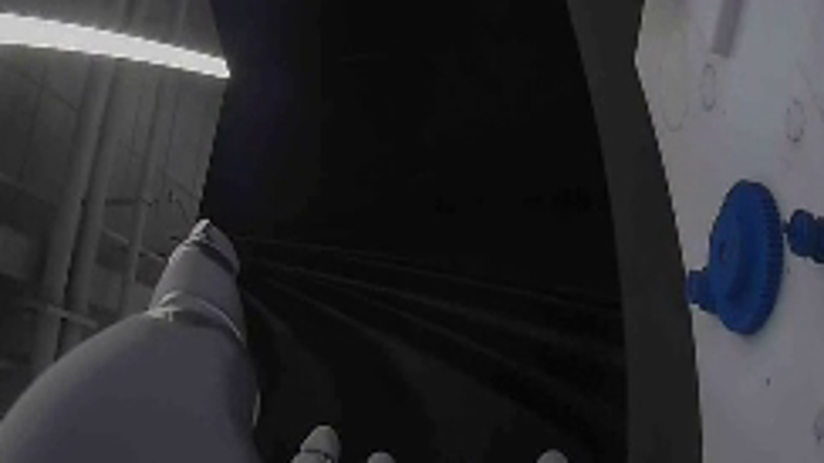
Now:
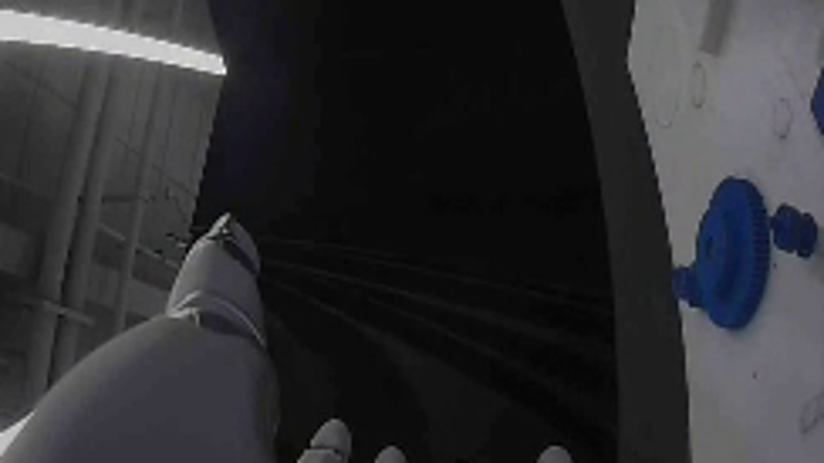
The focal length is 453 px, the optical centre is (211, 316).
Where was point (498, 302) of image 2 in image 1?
[502, 305]
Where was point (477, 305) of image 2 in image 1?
[482, 309]
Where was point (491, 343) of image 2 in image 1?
[496, 346]
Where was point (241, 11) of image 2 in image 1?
[244, 15]
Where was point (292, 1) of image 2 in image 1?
[295, 4]
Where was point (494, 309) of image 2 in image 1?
[499, 312]
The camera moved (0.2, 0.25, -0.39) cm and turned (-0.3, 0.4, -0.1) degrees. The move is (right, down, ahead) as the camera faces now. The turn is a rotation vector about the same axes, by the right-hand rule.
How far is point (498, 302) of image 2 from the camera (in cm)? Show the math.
In image 1: (502, 305)
Lens distortion: too large to triangulate
Estimated depth ≈ 92.8 cm
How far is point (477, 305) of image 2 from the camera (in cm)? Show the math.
In image 1: (482, 309)
Lens distortion: too large to triangulate
Estimated depth ≈ 96.2 cm
